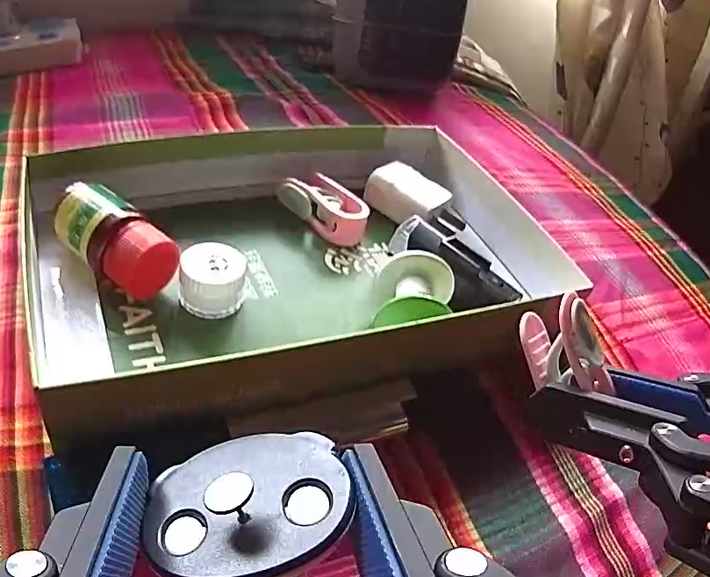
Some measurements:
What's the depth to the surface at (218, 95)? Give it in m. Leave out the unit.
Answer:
0.377
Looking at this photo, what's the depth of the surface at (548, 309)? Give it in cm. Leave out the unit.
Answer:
23.5
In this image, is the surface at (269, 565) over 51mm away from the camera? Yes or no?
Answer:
yes
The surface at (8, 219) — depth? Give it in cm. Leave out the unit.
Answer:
23.1
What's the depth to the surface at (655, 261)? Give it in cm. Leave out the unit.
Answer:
36.5
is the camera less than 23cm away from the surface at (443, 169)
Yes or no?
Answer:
no
